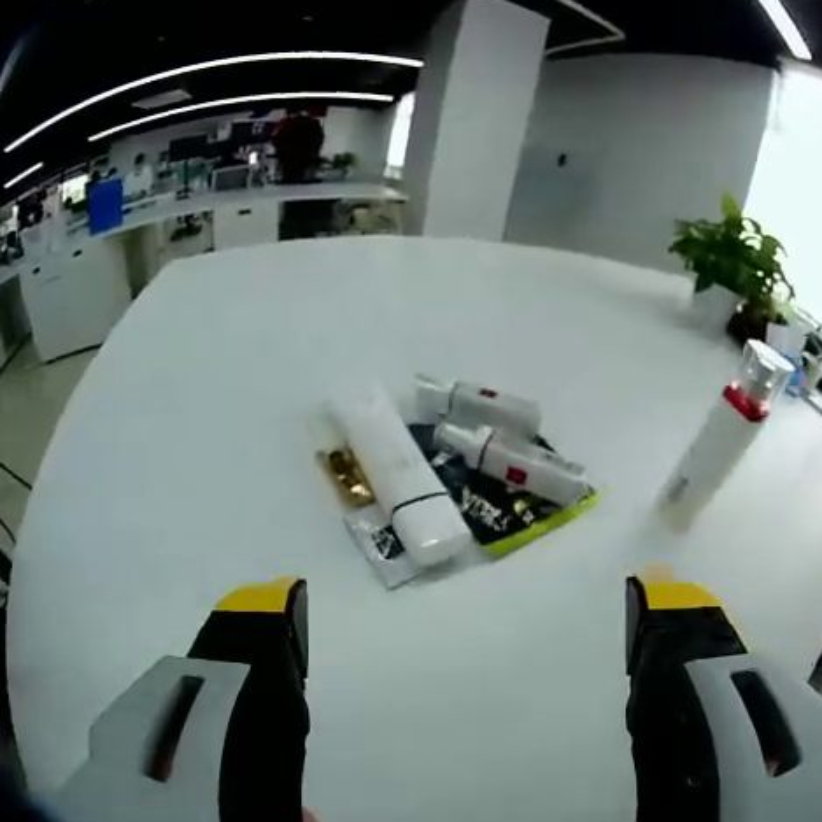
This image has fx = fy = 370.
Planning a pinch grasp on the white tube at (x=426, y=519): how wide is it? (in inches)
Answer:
The white tube at (x=426, y=519): about 1.6 inches.
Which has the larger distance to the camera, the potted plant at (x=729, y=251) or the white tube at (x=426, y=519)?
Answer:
The potted plant is farther.
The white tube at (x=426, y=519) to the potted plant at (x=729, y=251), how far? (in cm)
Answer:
It's about 99.0 centimeters.
